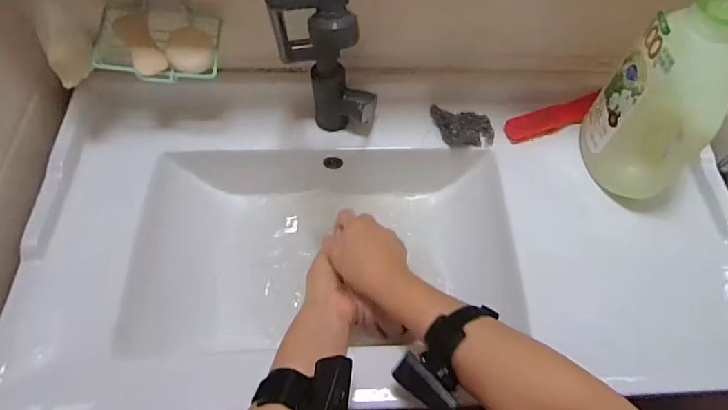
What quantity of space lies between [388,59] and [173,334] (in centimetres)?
48.7

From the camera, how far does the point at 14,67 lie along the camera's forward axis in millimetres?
655

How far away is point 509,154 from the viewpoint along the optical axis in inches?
29.51

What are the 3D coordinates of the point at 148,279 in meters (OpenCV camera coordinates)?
(-0.264, 0.090, 0.629)

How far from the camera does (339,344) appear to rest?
546mm

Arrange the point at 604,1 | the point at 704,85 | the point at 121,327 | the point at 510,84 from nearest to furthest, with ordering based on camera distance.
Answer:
the point at 704,85 < the point at 121,327 < the point at 604,1 < the point at 510,84

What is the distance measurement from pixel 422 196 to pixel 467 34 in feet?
0.878

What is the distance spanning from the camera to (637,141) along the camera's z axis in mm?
587

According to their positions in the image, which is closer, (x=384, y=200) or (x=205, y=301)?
(x=205, y=301)

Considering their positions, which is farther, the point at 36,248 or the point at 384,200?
the point at 384,200

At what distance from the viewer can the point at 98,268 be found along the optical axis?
637mm

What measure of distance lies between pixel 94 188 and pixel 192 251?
155 millimetres

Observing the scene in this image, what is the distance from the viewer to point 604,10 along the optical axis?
26.62 inches

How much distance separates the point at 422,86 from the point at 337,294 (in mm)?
372

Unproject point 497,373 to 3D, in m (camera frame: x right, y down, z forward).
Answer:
(0.116, 0.144, 0.413)

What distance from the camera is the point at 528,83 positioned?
2.496ft

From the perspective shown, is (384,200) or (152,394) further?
(384,200)

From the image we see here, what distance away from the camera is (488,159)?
2.391ft

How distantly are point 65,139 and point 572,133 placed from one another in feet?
2.369

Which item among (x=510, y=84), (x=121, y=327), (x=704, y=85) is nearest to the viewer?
(x=704, y=85)

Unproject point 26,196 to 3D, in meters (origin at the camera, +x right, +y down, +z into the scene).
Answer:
(-0.423, -0.014, 0.646)

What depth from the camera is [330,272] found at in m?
0.590

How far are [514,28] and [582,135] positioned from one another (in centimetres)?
20.0
